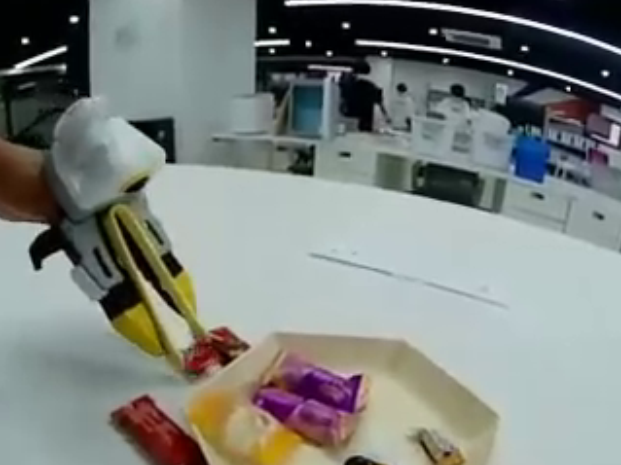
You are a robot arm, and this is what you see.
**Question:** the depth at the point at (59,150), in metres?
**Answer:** 0.251 metres.

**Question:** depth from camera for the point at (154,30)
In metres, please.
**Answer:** The point at (154,30) sits about 2.629 metres away.

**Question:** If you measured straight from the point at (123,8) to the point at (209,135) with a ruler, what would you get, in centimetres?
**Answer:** Around 130.9 centimetres.

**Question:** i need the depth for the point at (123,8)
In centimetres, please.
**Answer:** The depth is 267.3 centimetres.

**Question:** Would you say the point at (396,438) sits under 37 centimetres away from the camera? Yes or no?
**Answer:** yes

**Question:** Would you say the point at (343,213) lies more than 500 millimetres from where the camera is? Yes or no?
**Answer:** yes

